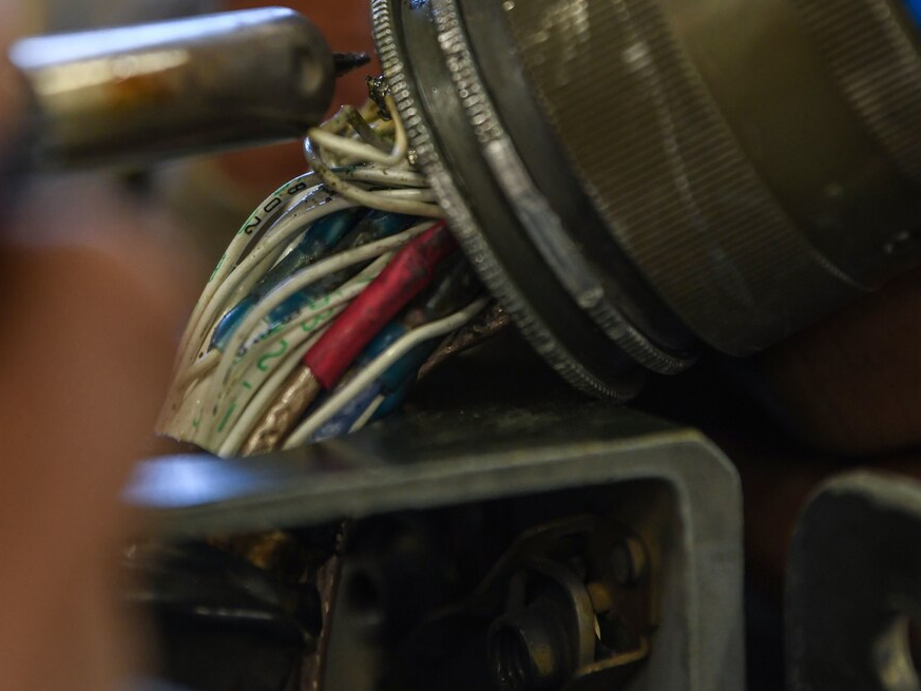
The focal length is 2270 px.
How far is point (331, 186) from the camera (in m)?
0.21
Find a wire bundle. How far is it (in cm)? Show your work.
Location: (323, 299)
Edge pixels: (217, 450), (411, 164)
Apparent span = √((411 − 217)² + (450 − 164)²) = 346 px
Actual span ≈ 3.2 cm
Distance from the camera = focal length × actual span ÷ apparent span = 2270 × 3.2 ÷ 346 = 21.0 cm
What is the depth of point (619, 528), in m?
0.20
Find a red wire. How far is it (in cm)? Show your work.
Location: (378, 305)
Edge pixels: (312, 372), (447, 229)
Apparent span = √((447 − 312)² + (372 − 229)²) = 197 px
Actual span ≈ 1.8 cm
Distance from the camera = focal length × actual span ÷ apparent span = 2270 × 1.8 ÷ 197 = 20.7 cm
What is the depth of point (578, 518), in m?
0.20
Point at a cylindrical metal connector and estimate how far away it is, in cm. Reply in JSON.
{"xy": [713, 56], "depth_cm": 19.3}
